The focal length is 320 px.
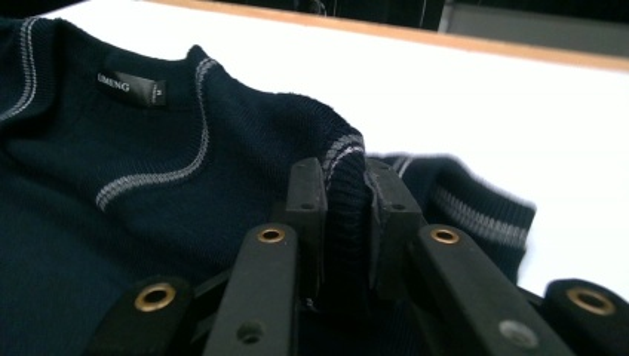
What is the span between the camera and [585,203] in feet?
0.620

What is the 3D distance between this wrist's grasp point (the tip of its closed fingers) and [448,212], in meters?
0.076

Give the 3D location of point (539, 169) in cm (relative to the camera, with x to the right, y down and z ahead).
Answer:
(14.8, -0.5, 21.1)

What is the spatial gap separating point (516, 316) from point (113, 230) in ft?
0.575

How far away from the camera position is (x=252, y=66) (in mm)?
334

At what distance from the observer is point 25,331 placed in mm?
119

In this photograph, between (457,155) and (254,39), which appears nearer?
(457,155)

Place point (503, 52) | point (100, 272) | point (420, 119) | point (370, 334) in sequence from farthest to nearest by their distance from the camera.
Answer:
point (503, 52) → point (420, 119) → point (100, 272) → point (370, 334)

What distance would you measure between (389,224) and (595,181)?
0.202 metres

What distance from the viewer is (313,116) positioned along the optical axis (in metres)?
0.139

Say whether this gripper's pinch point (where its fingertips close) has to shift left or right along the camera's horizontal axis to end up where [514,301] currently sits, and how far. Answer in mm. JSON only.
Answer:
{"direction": "right", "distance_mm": 24}

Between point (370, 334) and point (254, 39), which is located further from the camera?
point (254, 39)

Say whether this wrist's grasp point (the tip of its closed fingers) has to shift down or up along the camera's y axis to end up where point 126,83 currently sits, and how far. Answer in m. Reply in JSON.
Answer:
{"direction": "up", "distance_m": 0.066}

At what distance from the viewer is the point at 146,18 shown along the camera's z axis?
0.451m

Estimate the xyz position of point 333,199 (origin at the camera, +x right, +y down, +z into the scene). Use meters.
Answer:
(0.006, 0.007, 0.098)

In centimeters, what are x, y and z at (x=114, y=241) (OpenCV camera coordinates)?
(-9.9, 3.2, 15.9)

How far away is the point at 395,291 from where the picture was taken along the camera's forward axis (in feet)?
0.276

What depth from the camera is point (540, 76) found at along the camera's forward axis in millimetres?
303

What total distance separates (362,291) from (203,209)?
0.096 meters

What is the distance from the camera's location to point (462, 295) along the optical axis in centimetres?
5.4

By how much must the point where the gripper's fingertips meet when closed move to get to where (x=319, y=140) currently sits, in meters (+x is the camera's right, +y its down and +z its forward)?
(-0.007, -0.022, 0.017)

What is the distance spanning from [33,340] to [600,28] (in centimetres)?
174.1

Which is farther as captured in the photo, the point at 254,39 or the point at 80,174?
the point at 254,39

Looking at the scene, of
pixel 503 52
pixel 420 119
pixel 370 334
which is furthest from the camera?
pixel 503 52

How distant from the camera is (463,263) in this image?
0.205ft

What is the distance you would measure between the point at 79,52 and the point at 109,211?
126 mm
